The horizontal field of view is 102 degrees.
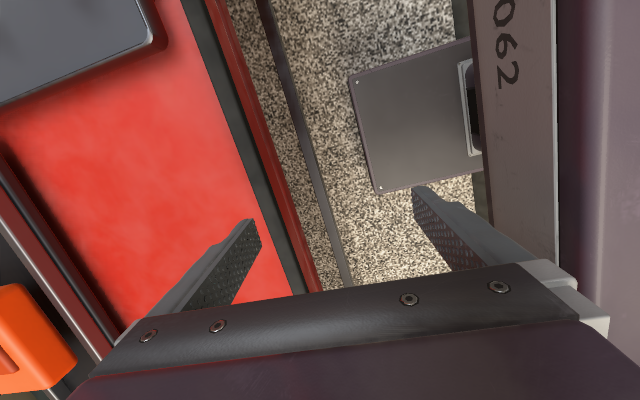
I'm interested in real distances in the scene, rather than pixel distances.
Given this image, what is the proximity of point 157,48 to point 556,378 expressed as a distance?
11.68 inches

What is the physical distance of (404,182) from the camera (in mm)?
871

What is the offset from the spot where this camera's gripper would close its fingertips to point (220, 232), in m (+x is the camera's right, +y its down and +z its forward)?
(-0.120, 0.023, 0.107)

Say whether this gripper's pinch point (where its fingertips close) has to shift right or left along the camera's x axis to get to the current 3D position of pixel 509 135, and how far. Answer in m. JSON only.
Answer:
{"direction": "right", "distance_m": 0.078}

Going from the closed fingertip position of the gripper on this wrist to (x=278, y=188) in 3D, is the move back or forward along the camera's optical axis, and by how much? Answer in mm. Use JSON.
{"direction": "forward", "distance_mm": 118}

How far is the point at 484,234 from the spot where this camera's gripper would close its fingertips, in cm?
10.0

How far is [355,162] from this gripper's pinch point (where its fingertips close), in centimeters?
95.1

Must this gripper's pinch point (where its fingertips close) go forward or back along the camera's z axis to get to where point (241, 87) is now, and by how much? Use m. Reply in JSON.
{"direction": "forward", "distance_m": 0.081}

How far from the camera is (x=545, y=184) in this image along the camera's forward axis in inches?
4.07

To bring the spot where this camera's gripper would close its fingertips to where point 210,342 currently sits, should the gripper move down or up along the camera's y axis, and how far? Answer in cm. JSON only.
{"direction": "down", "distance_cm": 2.2}

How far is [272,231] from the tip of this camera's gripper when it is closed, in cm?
10.9

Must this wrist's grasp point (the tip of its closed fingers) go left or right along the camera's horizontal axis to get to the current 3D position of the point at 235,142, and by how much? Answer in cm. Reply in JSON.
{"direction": "left", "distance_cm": 8.9}

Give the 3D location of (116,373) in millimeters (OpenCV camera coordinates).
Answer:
(-49, 42, 63)

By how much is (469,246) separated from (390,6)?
1086 mm

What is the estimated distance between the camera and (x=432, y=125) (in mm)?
801

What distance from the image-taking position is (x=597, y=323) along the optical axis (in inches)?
2.41

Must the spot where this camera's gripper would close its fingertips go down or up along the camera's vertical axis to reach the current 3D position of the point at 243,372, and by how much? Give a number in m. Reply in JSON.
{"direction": "down", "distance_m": 0.022}

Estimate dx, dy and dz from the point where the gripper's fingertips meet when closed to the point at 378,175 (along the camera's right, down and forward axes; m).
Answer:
(0.187, -0.095, 0.688)

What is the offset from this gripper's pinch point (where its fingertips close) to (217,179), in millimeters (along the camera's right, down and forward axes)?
(-115, -34, 86)

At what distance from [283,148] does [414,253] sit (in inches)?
30.27
